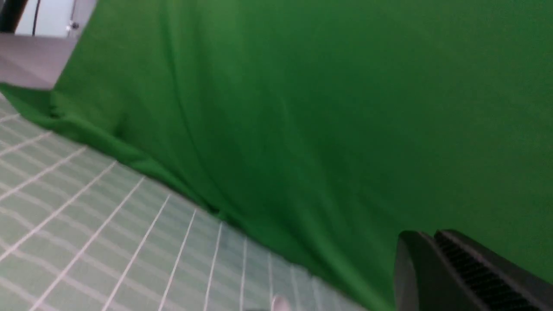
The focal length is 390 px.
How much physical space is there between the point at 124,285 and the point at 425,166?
525mm

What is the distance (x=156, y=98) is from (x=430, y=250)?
582mm

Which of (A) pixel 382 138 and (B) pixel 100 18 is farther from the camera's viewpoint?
(A) pixel 382 138

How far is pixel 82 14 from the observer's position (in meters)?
2.689

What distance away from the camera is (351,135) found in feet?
2.186

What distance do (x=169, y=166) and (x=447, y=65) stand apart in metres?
0.492

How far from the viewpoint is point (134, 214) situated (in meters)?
0.518

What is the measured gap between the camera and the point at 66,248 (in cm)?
38.9

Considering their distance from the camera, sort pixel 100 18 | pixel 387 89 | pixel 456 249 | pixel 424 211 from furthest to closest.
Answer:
pixel 424 211
pixel 387 89
pixel 100 18
pixel 456 249

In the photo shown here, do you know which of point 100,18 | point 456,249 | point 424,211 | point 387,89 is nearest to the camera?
point 456,249

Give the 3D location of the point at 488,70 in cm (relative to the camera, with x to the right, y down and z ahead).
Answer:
(35.7, -15.2, 66.5)

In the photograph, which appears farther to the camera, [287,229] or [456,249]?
[287,229]

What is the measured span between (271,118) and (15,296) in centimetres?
42.8

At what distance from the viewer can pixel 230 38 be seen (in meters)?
0.607

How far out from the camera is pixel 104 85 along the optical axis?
0.611m

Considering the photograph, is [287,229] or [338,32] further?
[287,229]

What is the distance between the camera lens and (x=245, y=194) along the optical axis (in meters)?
0.669

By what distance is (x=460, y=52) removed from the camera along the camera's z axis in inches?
25.66

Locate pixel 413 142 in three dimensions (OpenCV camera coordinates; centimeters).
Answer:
(23.6, -3.1, 68.1)

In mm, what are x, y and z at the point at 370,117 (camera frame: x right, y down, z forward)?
(158, -72, 662)

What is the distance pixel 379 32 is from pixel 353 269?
41.6 cm

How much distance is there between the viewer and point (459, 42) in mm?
647

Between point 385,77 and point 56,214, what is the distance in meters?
0.513
